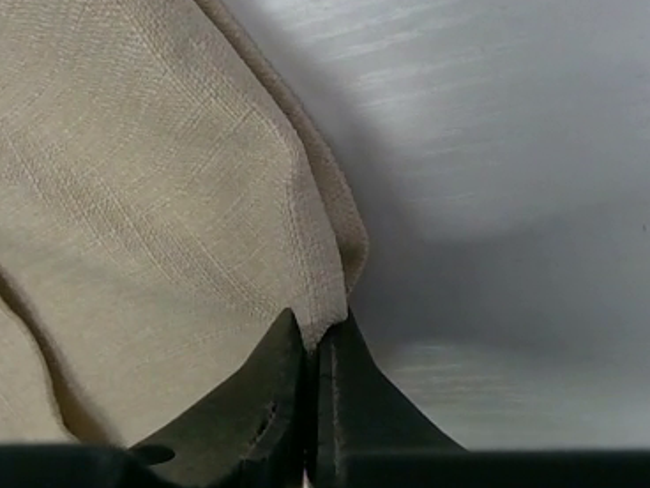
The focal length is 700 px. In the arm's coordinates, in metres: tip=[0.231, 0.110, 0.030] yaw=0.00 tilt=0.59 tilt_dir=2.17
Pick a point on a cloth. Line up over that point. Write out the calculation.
Cloth: at (53, 191)
Spot straight below the gripper: (335, 302)
Error right in the picture ≈ -0.068 m
Error up in the picture ≈ 0.021 m
Picture right, in the arm's axes = (cos(yaw), sin(yaw)) = (cos(0.00), sin(0.00)) = (1.000, 0.000)
Picture up, in the arm's axes = (-sin(yaw), cos(yaw)) = (0.000, 1.000)
Move = error right × picture right + error up × picture up = -0.068 × (1.000, 0.000) + 0.021 × (0.000, 1.000) = (-0.068, 0.021) m
Goal = tip + move = (0.231, 0.110) + (-0.068, 0.021) = (0.163, 0.131) m
Distance to move = √((-0.068)² + 0.021²) = 0.071 m
Lined up before moving (within 0.02 m)? 0.071 ≥ 0.02, so no
